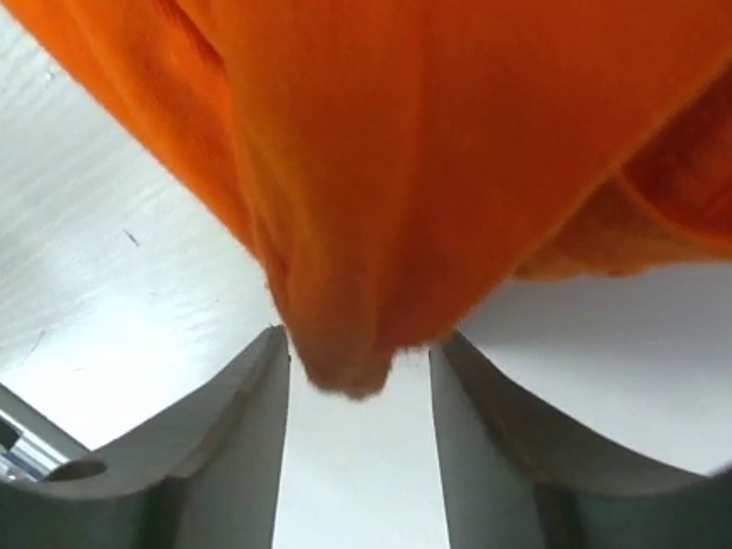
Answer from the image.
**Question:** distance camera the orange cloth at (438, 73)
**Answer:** 96 millimeters

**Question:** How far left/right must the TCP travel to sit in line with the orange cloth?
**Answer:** right 13 millimeters

